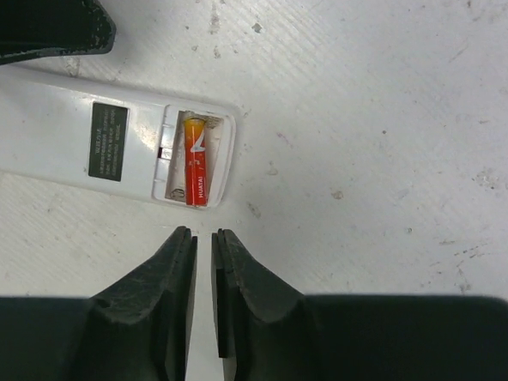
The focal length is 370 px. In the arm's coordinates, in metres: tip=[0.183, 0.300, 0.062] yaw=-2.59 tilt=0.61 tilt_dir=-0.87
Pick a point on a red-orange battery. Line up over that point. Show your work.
Red-orange battery: pixel (193, 123)
Where the gripper would land: (212, 199)
Offset right in the image ≈ -0.010 m
Offset up in the image ≈ 0.039 m
Image right, in the arm's axes = (cos(yaw), sin(yaw)) = (cos(-2.59), sin(-2.59)) = (-0.852, -0.524)
Image up, in the arm's axes = (-sin(yaw), cos(yaw)) = (0.524, -0.852)
Move = offset right · image right + offset up · image up = -0.010 · (-0.852, -0.524) + 0.039 · (0.524, -0.852) = (0.029, -0.028) m
Target = tip + move = (0.183, 0.300) + (0.029, -0.028) = (0.212, 0.272) m
Distance to move = √(0.029² + (-0.028)²) = 0.040 m
Lined up already (within 0.02 m)? 0.040 ≥ 0.02, so no
